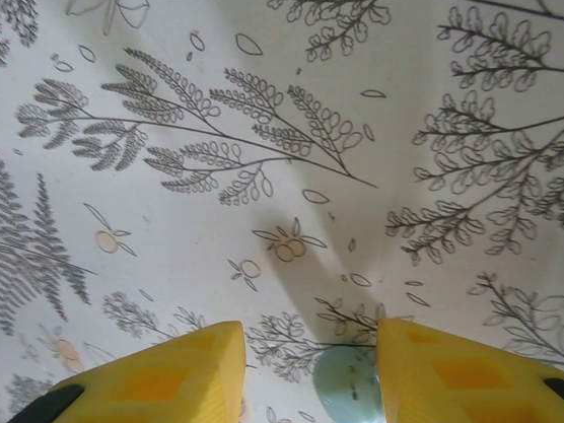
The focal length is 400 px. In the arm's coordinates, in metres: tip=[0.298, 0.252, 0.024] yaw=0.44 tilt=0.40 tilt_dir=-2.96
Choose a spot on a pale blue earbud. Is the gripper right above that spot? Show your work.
Pale blue earbud: pixel (344, 392)
Going straight down, the gripper lands at: (328, 309)
Gap right in the picture: about 0.007 m
Gap up in the picture: about -0.018 m
Picture right, in the arm's axes = (cos(yaw), sin(yaw)) = (cos(0.44), sin(0.44)) = (0.905, 0.426)
Picture up, in the arm's axes = (-sin(yaw), cos(yaw)) = (-0.426, 0.905)
Move = gap right * picture right + gap up * picture up = 0.007 * (0.905, 0.426) + (-0.018) * (-0.426, 0.905) = (0.014, -0.013) m
Target = tip + move = (0.298, 0.252) + (0.014, -0.013) = (0.312, 0.239) m
Distance to move = sqrt(0.014^2 + (-0.013)^2) = 0.019 m
Lined up (within 0.02 m)? 0.019 < 0.02, so yes
